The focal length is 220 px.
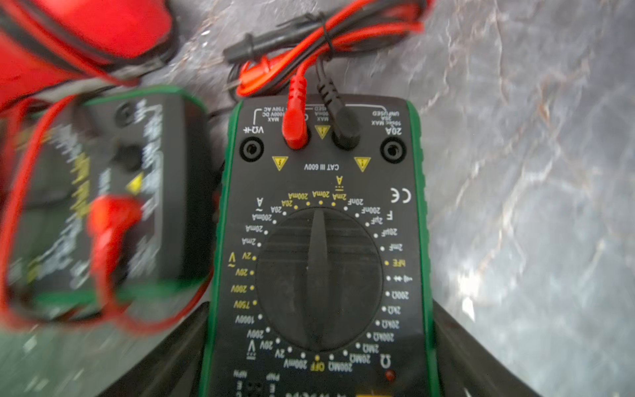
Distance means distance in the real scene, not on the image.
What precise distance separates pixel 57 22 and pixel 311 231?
5.27 inches

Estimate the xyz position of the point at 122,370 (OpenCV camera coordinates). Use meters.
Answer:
(-0.094, 0.082, 0.107)

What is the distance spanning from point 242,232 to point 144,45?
0.377ft

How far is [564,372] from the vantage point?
88 millimetres

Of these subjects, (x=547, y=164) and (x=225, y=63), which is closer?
(x=547, y=164)

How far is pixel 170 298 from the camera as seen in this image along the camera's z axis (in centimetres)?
10.9

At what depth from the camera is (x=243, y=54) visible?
113 mm

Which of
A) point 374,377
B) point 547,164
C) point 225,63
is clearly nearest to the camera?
point 374,377

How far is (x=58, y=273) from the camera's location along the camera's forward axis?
0.298ft

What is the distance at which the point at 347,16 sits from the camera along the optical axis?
10.1 centimetres

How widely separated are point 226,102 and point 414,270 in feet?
0.39

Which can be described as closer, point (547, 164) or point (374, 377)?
point (374, 377)

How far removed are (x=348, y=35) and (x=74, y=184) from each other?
137 millimetres

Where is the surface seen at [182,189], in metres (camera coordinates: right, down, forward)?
(-0.057, 0.000, 0.094)

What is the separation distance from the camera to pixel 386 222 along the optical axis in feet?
0.29

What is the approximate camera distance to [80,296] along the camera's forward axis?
0.09m

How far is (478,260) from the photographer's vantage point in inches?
3.83
